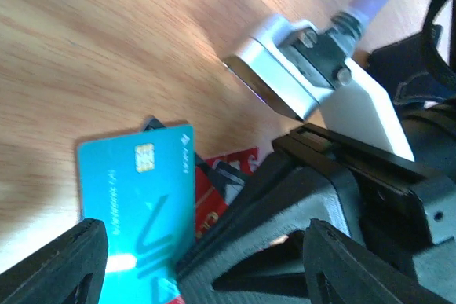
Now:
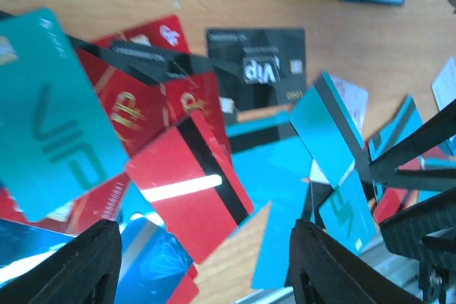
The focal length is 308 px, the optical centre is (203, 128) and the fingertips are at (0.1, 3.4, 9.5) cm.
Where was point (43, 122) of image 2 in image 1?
[148, 234]
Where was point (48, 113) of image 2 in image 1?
[154, 226]
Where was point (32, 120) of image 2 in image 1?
[141, 231]
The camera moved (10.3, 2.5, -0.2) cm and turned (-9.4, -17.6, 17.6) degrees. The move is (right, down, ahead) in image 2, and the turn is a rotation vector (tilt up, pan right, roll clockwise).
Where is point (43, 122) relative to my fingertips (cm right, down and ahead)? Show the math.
Same point in image 1: (148, 234)
Lens distortion: small
With the camera's turn undone = (148, 234) rotated by (9.4, 17.6, -17.6) degrees = (268, 178)
Shift in x = 268 - 43 = 225 px
Pixels from centre = 268 - 203 = 65 px
Depth = (focal length * move right - pixels from centre * move ahead) / shift = (308 * 10.3 - 65 * (-0.2)) / 225 = (3172.4 - (-13)) / 225 = 3185.4 / 225 = 14.2 cm
Right of the camera = (x - centre x) * depth / focal length = (43 - 203) * 14.2 / 308 = -7.4 cm
Down from the camera = (y - centre y) * depth / focal length = (122 - 128) * 14.2 / 308 = -0.3 cm
Offset = (right, down, depth) - fingertips = (-7.4, -0.3, 14.2) - (0.1, 3.4, 9.5) = (-7.5, -3.7, 4.7) cm
Between the fingers? no
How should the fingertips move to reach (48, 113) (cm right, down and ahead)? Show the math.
Same point in image 1: (154, 226)
Lens distortion: small
With the camera's turn undone = (154, 226) rotated by (9.4, 17.6, -17.6) degrees = (272, 169)
Shift in x = 272 - 48 = 224 px
Pixels from centre = 272 - 203 = 69 px
Depth = (focal length * move right - pixels from centre * move ahead) / shift = (308 * 10.3 - 69 * (-0.2)) / 224 = (3172.4 - (-13.8)) / 224 = 3186.2 / 224 = 14.2 cm
Right of the camera = (x - centre x) * depth / focal length = (48 - 203) * 14.2 / 308 = -7.1 cm
Down from the camera = (y - centre y) * depth / focal length = (113 - 128) * 14.2 / 308 = -0.7 cm
Offset = (right, down, depth) - fingertips = (-7.1, -0.7, 14.2) - (0.1, 3.4, 9.5) = (-7.2, -4.1, 4.7) cm
Between the fingers? no
